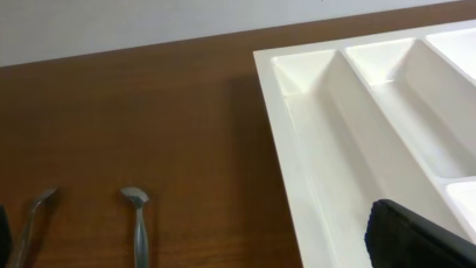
[request] Viewing the camera frame correctly, on which side of the gripper is the shiny metal spoon near x=137, y=196, right or left?
[reply] Left.
[request] A sideways reach starts at the shiny metal spoon near x=137, y=196 and ends at the thin metal utensil near x=25, y=239. Which image direction is that, right or left?
[reply] Left.
[request] The thin metal utensil near x=25, y=239 should sit in the middle of the final image. Adding canvas is not allowed, only trimming: which side, left or right?
[reply] Right.
[request] Reading the photo row by row from the top, which of the thin metal utensil near x=25, y=239 or the shiny metal spoon near x=137, y=196 would you reach first?
[reply] The shiny metal spoon.
